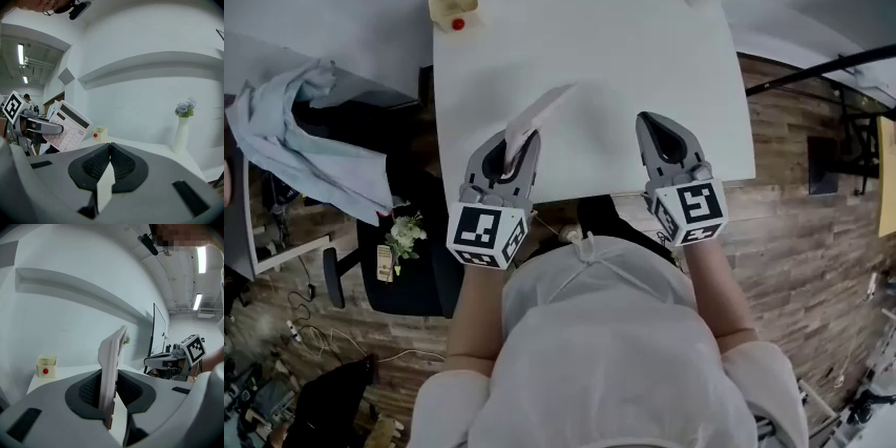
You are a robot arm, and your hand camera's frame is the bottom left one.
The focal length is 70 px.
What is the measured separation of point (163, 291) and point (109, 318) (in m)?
3.036

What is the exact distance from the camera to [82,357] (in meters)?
0.621

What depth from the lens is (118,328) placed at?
2.968 ft

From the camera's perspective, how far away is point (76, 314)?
1.850 feet

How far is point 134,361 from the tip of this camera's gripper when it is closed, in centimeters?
131.0

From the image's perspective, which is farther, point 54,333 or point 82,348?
point 82,348

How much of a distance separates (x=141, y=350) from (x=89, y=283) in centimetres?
147.9

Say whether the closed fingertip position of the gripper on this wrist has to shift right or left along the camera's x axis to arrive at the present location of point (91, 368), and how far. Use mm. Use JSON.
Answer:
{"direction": "left", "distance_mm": 182}

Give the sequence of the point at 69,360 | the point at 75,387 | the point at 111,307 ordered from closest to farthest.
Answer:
the point at 75,387, the point at 69,360, the point at 111,307

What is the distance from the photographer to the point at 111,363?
0.083 meters

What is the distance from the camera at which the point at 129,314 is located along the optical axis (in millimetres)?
1044

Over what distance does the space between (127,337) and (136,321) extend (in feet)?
2.172

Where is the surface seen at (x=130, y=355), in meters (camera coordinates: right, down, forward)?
(0.322, 0.352, 1.124)

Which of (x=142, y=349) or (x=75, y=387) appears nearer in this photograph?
(x=75, y=387)

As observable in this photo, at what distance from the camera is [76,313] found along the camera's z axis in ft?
1.835

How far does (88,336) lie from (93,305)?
1.101 feet

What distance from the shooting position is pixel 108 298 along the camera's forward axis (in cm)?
71.4

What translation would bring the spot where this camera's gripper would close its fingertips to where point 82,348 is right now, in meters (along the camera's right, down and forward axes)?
(-0.293, 0.069, 0.510)

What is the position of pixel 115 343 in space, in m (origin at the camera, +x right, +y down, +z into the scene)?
(0.006, 0.011, 0.097)

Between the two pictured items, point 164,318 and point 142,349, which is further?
point 164,318

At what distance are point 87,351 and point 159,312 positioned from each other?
1.559 m

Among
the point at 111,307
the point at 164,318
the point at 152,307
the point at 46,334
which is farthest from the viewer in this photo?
the point at 164,318

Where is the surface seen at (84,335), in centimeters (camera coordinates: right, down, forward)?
(-27.3, -0.2, 62.7)

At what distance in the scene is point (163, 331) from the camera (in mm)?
1529

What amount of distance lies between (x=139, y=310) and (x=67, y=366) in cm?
117.9

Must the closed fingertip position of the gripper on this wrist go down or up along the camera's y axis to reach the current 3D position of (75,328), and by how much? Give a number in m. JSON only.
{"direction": "up", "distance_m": 0.130}

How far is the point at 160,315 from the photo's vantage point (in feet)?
4.138
